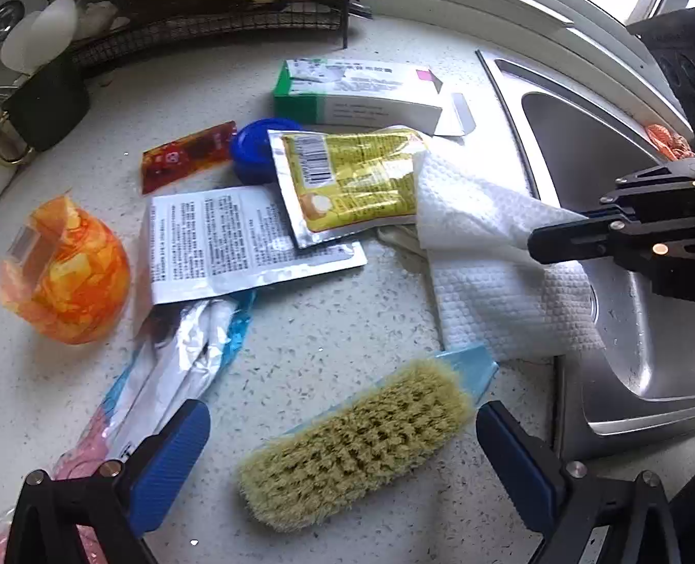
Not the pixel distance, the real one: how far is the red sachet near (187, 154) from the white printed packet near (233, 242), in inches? 3.4 inches.
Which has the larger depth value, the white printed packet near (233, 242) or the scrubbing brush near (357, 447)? The white printed packet.
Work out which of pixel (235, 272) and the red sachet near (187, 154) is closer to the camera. Pixel (235, 272).
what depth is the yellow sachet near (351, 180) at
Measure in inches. 6.0 inches.
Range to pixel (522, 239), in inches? 5.0 inches.
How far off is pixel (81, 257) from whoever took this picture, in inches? 3.7 inches.
